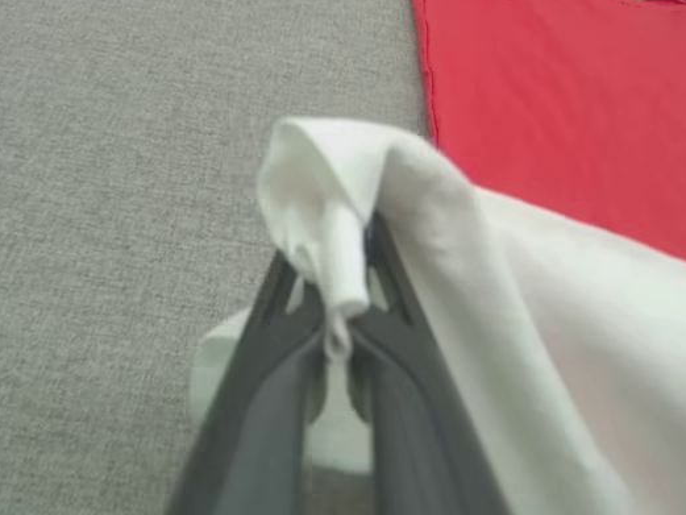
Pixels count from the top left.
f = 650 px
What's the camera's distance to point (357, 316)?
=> Measured from the camera, point (357, 316) is 7.8 centimeters away.
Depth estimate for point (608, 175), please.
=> The z-distance from the camera to point (608, 175) is 24.7 centimeters.
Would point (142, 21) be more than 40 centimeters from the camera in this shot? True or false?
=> False
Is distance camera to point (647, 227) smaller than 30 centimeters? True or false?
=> True
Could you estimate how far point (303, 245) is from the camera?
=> The distance from the camera to point (303, 245) is 8.6 centimeters.
